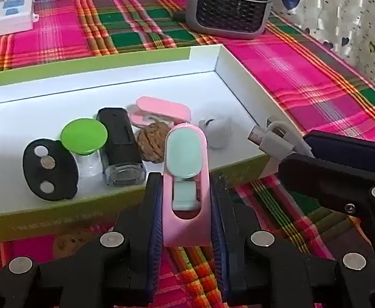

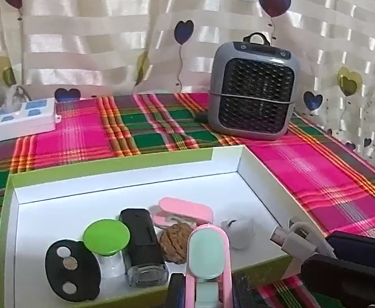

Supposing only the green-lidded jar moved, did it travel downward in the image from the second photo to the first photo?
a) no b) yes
a) no
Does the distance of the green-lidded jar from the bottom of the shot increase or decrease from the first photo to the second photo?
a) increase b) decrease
b) decrease
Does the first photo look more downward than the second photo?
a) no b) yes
b) yes
